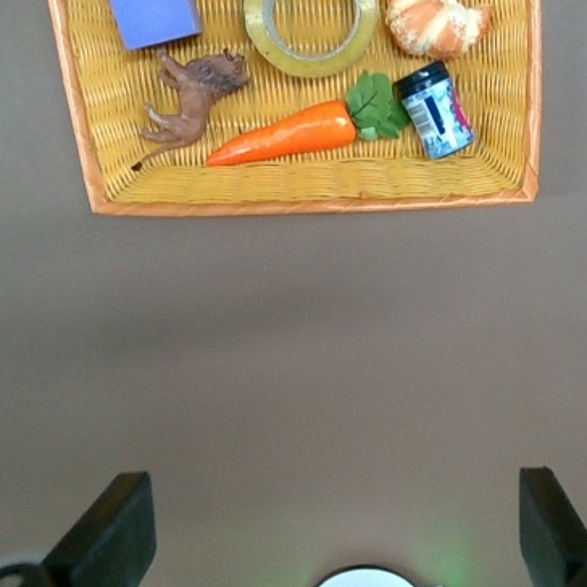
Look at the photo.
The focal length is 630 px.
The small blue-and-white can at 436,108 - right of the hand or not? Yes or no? yes
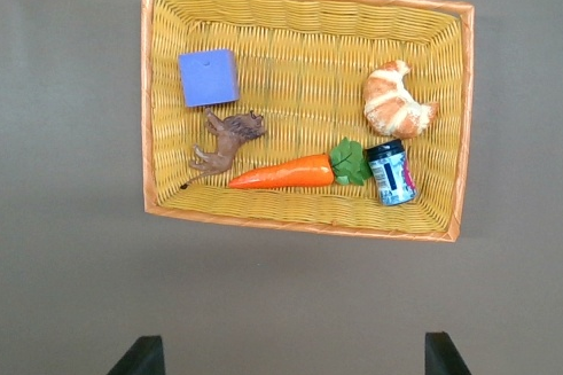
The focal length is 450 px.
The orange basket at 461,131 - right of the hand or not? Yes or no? yes
